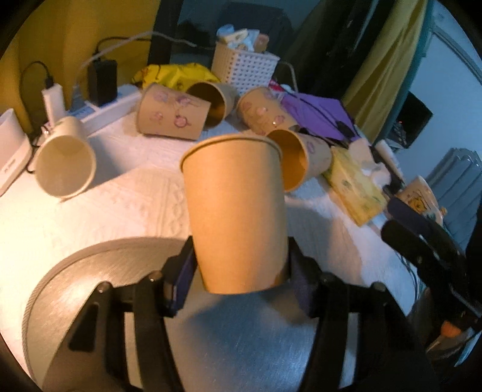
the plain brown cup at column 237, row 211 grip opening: 5.4 cm
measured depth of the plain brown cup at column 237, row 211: 8.8 cm
